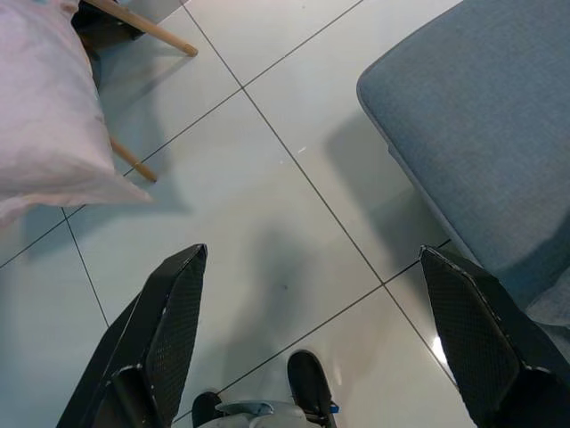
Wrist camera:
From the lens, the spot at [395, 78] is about 43.7 cm away.
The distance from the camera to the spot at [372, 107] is 45.7 cm.
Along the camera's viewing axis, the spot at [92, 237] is 93.0 cm out.
